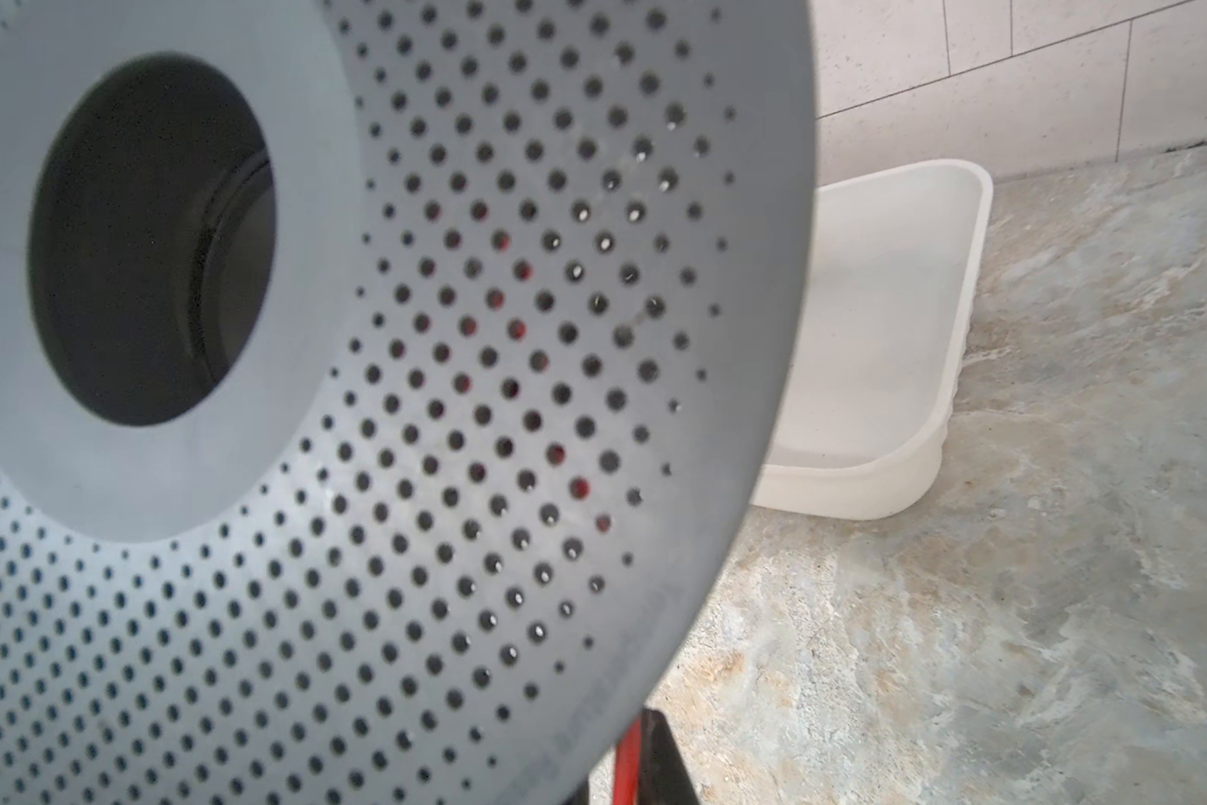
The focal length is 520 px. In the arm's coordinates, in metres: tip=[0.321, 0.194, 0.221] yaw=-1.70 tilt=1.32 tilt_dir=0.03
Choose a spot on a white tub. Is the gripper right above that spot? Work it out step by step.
White tub: at (902, 221)
Going straight down, the gripper lands at: (606, 744)
Error right in the image ≈ 0.159 m
Error up in the image ≈ 0.349 m
Image right, in the arm's axes = (cos(yaw), sin(yaw)) = (cos(-1.70), sin(-1.70)) = (-0.129, -0.992)
Image up, in the arm's axes = (-sin(yaw), cos(yaw)) = (0.992, -0.129)
Move = error right × image right + error up × image up = 0.159 × (-0.129, -0.992) + 0.349 × (0.992, -0.129) = (0.326, -0.203) m
New position = tip + move = (0.321, 0.194) + (0.326, -0.203) = (0.647, -0.009) m
Length of the move = √(0.326² + (-0.203)²) = 0.384 m
Lined up (within 0.02 m)? 0.384 ≥ 0.02, so no
